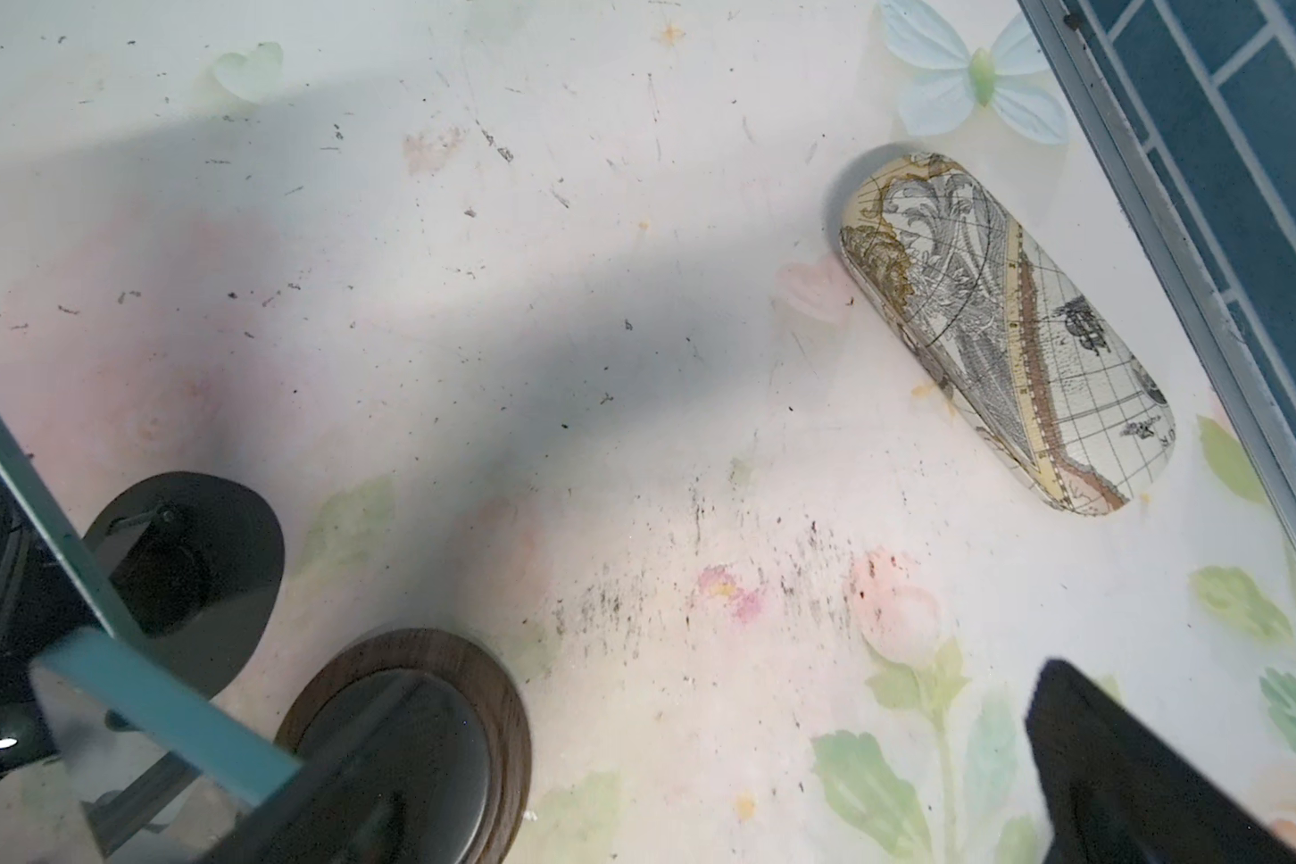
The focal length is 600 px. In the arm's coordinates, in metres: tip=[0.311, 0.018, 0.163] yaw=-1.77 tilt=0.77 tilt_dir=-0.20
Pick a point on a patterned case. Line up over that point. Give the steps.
Patterned case: at (1031, 363)
Spot straight below the gripper: (721, 609)
Gap right in the image ≈ 0.121 m
Gap up in the image ≈ 0.086 m
Image right, in the arm's axes = (cos(yaw), sin(yaw)) = (cos(-1.77), sin(-1.77)) = (-0.198, -0.980)
Image up, in the arm's axes = (-sin(yaw), cos(yaw)) = (0.980, -0.198)
Move = gap right · image right + gap up · image up = 0.121 · (-0.198, -0.980) + 0.086 · (0.980, -0.198) = (0.060, -0.136) m
Goal = tip + move = (0.311, 0.018) + (0.060, -0.136) = (0.371, -0.118) m
Length of the move = √(0.060² + (-0.136)²) = 0.149 m
Lined up to begin with (within 0.02 m)? 0.149 ≥ 0.02, so no
